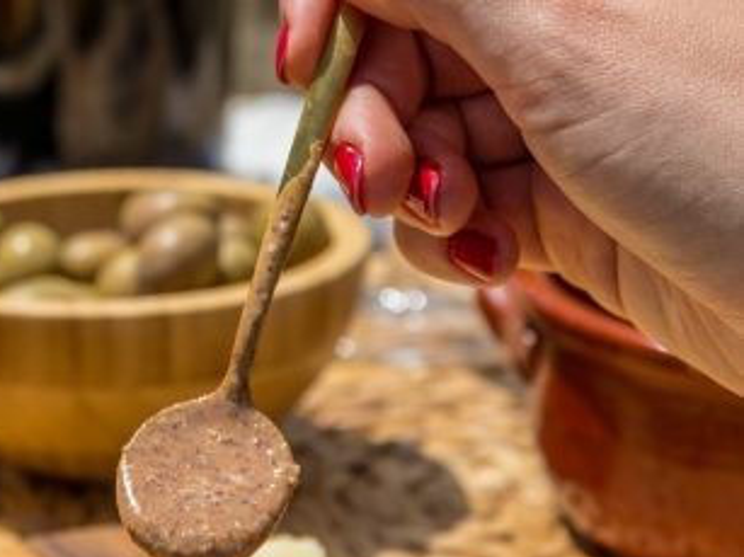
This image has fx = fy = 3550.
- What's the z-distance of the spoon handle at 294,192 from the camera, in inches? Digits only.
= 25.8
